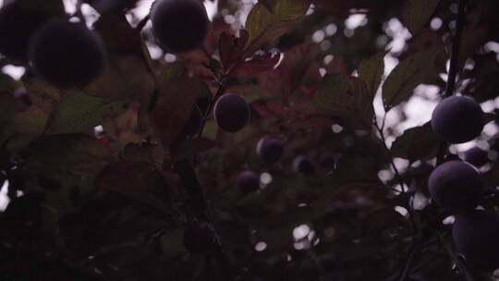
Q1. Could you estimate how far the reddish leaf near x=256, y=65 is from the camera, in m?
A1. 0.401 meters

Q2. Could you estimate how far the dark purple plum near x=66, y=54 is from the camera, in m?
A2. 0.268 meters

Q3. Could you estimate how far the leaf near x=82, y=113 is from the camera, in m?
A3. 0.342 meters

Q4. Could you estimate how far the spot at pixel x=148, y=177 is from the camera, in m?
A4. 0.366 meters

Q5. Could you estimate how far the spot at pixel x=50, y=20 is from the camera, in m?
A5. 0.268 meters

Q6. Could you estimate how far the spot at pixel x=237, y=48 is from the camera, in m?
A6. 0.387 meters

